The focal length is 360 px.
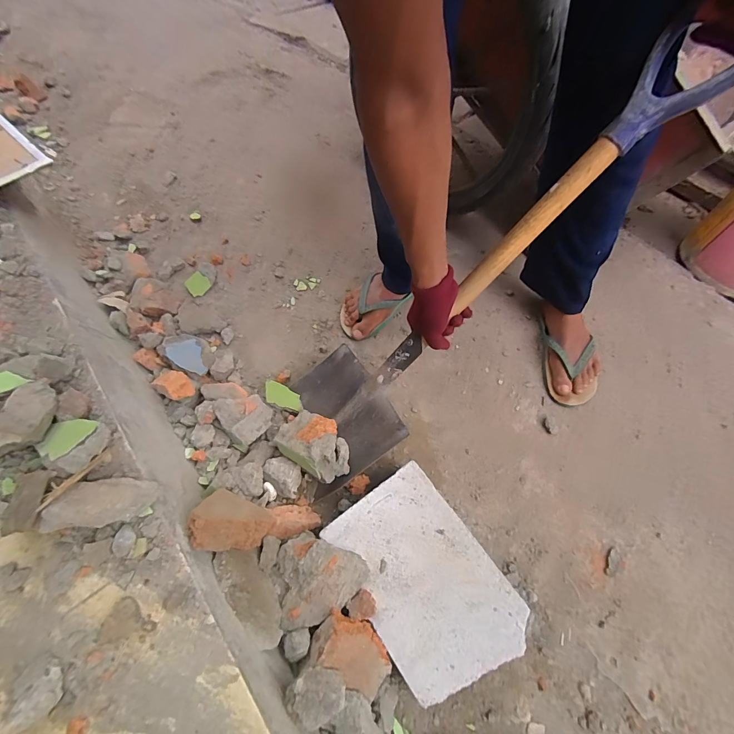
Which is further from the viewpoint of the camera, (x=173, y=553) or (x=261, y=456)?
(x=261, y=456)

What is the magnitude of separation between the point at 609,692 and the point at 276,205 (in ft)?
4.101

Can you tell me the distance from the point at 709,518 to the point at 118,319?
1228mm

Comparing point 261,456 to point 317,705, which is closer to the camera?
point 317,705

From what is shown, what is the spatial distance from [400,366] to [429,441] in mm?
183

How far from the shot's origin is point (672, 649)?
0.563 m

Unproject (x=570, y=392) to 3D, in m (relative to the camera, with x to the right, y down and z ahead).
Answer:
(0.423, 0.052, 0.741)

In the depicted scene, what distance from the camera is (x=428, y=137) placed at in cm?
35.4

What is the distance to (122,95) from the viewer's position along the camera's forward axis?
1310mm

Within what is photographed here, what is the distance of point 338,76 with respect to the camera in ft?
4.305

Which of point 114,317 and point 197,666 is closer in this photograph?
point 197,666

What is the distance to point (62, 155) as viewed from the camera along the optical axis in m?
1.126

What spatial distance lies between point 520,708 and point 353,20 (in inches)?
33.25

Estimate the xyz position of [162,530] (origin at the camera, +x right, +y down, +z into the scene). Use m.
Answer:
(-0.273, 0.218, 0.476)

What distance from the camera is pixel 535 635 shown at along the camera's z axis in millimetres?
574

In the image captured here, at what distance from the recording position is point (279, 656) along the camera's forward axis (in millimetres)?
487

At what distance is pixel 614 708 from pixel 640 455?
16.39 inches

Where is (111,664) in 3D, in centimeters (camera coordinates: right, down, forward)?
(-29.2, 33.9, 40.8)

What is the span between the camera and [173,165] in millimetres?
1091

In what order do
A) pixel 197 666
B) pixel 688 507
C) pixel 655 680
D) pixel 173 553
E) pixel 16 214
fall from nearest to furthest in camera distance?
pixel 197 666
pixel 173 553
pixel 655 680
pixel 688 507
pixel 16 214

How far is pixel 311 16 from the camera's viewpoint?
1698 mm

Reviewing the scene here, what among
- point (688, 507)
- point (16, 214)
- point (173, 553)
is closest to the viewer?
point (173, 553)

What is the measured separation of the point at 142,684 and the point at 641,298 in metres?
1.169
